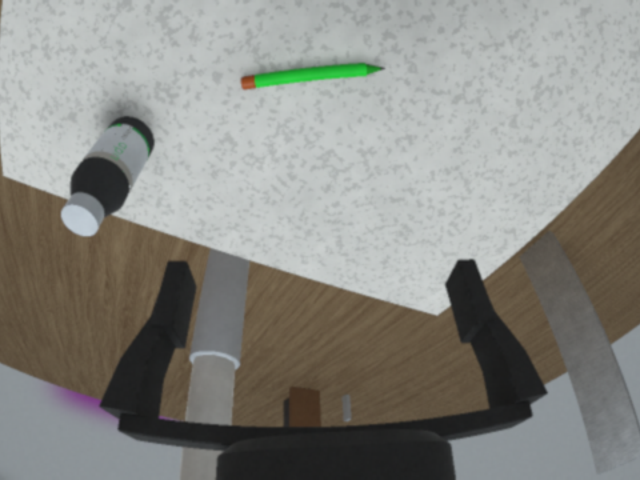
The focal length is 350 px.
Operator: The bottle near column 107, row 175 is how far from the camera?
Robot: 21.6 centimeters
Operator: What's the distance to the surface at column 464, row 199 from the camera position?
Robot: 35.4 centimeters
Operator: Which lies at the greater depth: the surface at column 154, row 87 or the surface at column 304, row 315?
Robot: The surface at column 304, row 315
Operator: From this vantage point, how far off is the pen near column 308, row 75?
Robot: 24.4 centimeters
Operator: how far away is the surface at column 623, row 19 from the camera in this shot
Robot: 19.6 centimeters
